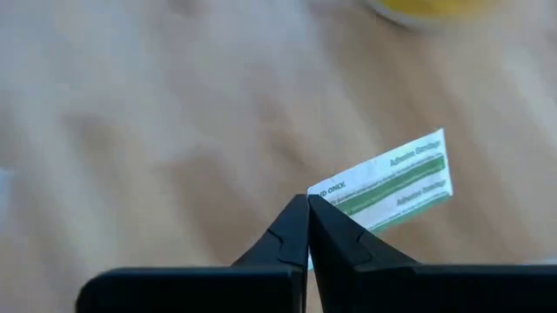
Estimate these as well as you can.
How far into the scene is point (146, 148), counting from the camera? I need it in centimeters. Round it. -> 20cm.
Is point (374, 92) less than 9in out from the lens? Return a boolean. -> True
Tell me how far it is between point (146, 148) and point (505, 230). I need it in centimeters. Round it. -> 24cm.
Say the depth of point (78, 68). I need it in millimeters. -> 205mm.
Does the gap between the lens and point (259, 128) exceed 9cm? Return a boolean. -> True
